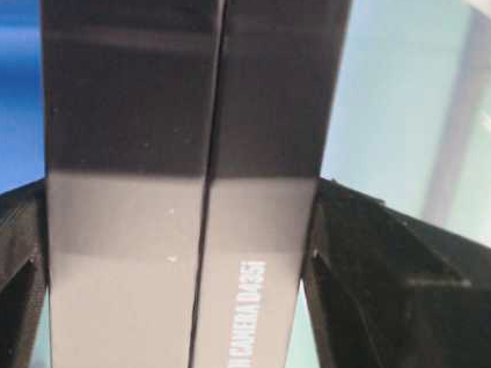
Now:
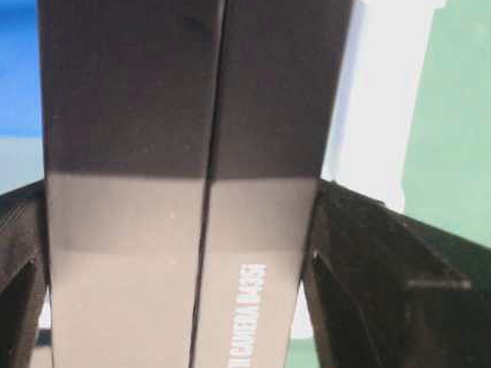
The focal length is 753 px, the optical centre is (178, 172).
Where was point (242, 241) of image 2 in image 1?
moved
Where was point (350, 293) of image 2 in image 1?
on the gripper
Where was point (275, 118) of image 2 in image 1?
moved
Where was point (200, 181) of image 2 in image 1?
moved
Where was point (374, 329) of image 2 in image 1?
on the gripper
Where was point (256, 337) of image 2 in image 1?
moved
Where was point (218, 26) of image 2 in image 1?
moved
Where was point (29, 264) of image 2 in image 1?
on the gripper
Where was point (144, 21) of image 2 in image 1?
moved
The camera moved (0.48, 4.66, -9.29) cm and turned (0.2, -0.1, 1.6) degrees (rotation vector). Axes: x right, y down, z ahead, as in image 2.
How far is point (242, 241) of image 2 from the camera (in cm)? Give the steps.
Same point in image 1: it moved, so can't triangulate
Depth by eye ≈ 14.0 cm
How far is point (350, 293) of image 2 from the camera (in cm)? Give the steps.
Same point in image 1: it moves with the camera, so can't triangulate
Depth by eye ≈ 11.7 cm
